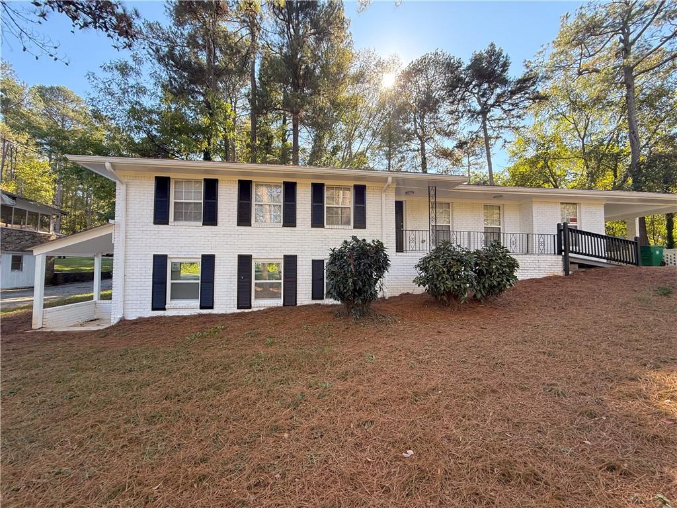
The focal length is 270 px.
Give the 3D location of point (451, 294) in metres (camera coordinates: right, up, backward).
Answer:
(2.72, -0.96, -6.43)

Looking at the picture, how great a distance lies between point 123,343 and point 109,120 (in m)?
12.1

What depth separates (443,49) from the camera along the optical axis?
16.7m

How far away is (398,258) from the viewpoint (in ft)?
27.9

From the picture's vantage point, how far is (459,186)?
902 cm

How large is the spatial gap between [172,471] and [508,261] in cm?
719

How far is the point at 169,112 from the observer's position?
1165cm

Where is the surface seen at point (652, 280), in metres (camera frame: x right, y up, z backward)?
(8.69, -0.72, -7.42)

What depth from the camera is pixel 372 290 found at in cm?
588

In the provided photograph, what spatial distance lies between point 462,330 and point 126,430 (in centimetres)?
519

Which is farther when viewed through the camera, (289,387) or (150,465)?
(289,387)

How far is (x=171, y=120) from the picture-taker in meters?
11.7

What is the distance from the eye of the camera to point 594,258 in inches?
380

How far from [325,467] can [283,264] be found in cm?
602

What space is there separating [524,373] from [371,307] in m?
3.57

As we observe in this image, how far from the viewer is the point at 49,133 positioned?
11.9 meters

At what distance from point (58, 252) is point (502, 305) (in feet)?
38.0

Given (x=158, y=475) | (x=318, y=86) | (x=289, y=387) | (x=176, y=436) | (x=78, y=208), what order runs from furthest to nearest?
(x=78, y=208) > (x=318, y=86) > (x=289, y=387) > (x=176, y=436) > (x=158, y=475)

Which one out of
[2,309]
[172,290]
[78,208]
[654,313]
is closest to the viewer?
[654,313]

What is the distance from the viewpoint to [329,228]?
26.6ft

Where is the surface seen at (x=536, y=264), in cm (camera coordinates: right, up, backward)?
(687, -36, -930)

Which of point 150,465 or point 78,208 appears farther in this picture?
point 78,208

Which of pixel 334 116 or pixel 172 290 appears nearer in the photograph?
pixel 172 290
